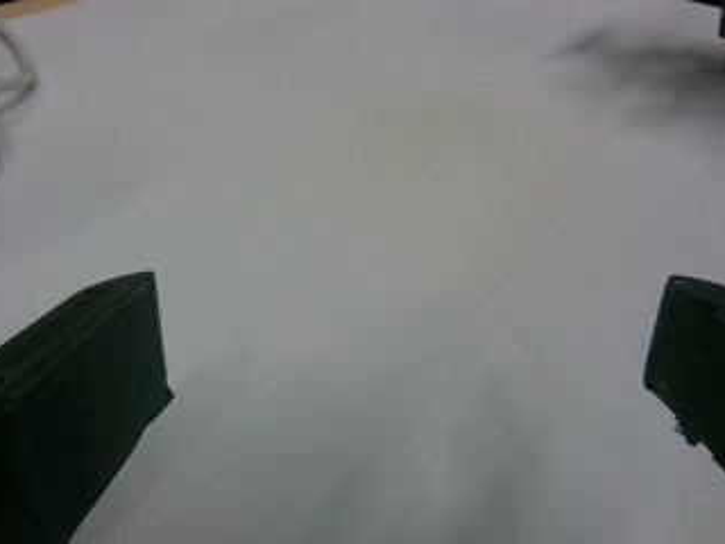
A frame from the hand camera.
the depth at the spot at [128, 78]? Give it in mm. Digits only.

310

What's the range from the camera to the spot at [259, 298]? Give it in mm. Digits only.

189

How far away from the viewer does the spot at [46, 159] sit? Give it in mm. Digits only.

244

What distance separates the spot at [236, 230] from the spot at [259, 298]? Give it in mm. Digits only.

42

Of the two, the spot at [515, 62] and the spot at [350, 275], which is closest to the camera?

spot at [350, 275]

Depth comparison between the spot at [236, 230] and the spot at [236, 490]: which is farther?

spot at [236, 230]

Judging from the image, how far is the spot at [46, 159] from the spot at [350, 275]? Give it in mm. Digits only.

169

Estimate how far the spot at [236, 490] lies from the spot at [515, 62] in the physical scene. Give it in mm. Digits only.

345

